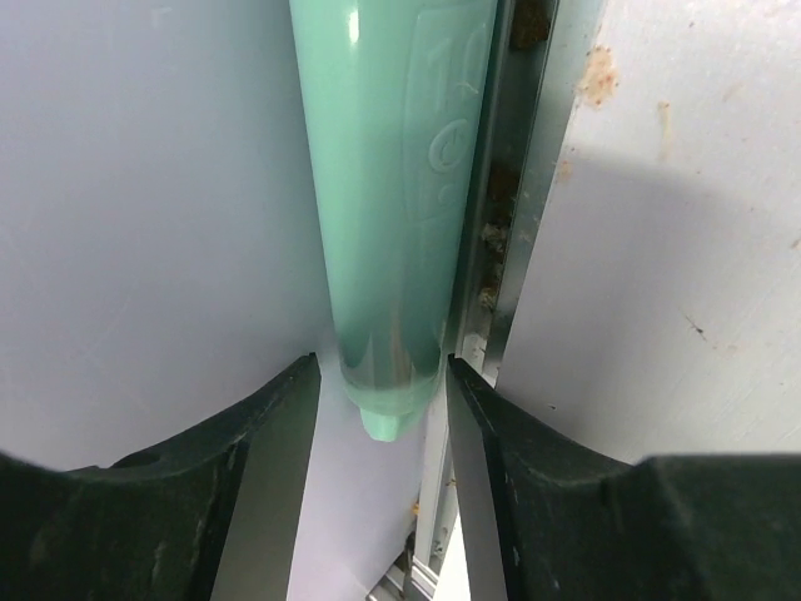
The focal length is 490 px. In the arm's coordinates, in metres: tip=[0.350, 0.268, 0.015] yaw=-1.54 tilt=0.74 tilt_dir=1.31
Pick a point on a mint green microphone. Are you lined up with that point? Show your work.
Mint green microphone: at (393, 69)
Where the gripper would land, going straight down: (382, 368)
Error right in the picture ≈ 0.017 m
Error up in the picture ≈ 0.090 m
Picture right, in the arm's axes = (cos(yaw), sin(yaw)) = (cos(-1.54), sin(-1.54)) = (0.031, -1.000)
Picture up, in the arm's axes = (-sin(yaw), cos(yaw)) = (1.000, 0.031)
Move = error right × picture right + error up × picture up = 0.017 × (0.031, -1.000) + 0.090 × (1.000, 0.031) = (0.091, -0.014) m
New position = tip + move = (0.350, 0.268) + (0.091, -0.014) = (0.441, 0.254) m
Distance to move = √(0.091² + (-0.014)²) = 0.092 m
Lined up (within 0.02 m)? 0.092 ≥ 0.02, so no
